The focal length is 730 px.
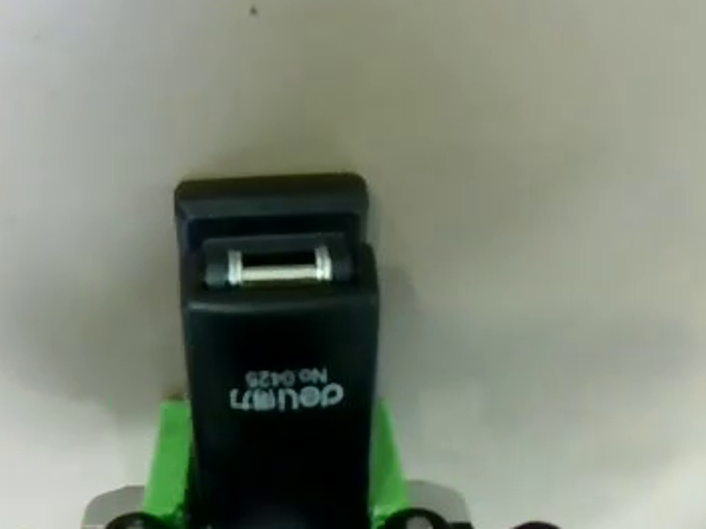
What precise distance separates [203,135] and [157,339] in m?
0.046

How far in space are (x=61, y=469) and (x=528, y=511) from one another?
0.134 meters

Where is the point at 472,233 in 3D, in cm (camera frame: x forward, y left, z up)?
(13.8, -2.3, 0.6)

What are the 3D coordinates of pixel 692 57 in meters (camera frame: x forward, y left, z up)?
(0.123, -0.065, 0.038)

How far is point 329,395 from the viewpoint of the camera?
10.7 cm

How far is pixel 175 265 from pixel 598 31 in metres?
0.088

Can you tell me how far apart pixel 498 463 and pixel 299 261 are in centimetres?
10.6

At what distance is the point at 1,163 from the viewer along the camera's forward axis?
0.111 m

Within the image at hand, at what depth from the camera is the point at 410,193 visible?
13.0 cm

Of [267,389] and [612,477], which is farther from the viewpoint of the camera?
[612,477]

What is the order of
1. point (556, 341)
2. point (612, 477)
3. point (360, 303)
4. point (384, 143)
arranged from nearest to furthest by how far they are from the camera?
point (360, 303), point (384, 143), point (556, 341), point (612, 477)

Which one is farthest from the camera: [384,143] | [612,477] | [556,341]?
[612,477]

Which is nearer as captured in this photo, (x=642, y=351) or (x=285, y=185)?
(x=285, y=185)

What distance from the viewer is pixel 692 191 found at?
0.142 m

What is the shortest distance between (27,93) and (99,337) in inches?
2.12

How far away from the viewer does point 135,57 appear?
0.106 m

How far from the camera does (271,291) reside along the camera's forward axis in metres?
0.102

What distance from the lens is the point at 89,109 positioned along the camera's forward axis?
0.109 meters

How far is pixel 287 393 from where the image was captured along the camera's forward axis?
0.105 m

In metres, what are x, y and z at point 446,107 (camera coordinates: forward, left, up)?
(0.121, -0.016, 0.027)

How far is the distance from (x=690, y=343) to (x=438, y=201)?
88mm

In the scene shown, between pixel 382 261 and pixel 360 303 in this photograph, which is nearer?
pixel 360 303

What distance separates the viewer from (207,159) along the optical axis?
11.8 centimetres
